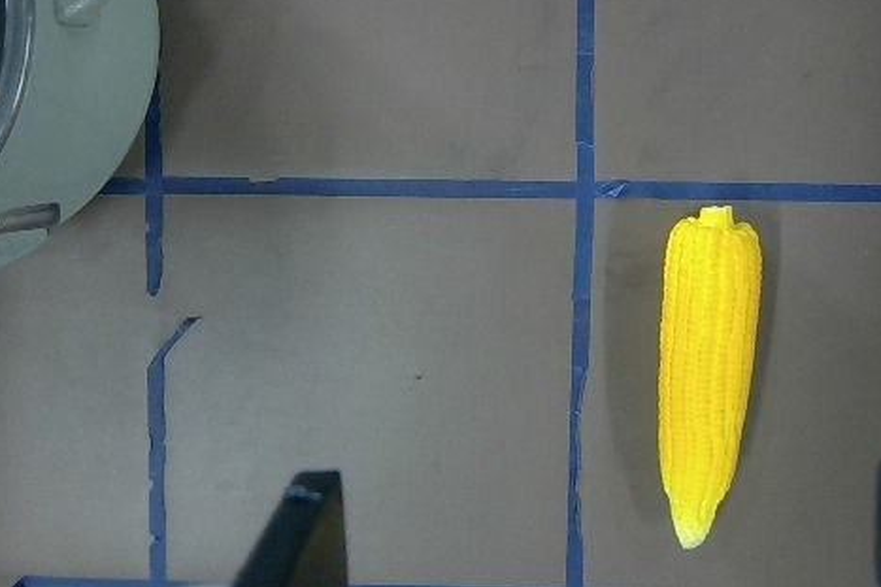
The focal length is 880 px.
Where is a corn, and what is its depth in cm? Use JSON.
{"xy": [714, 253], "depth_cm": 45.0}
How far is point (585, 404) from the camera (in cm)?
50.2
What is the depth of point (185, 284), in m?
0.500
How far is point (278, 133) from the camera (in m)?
0.494
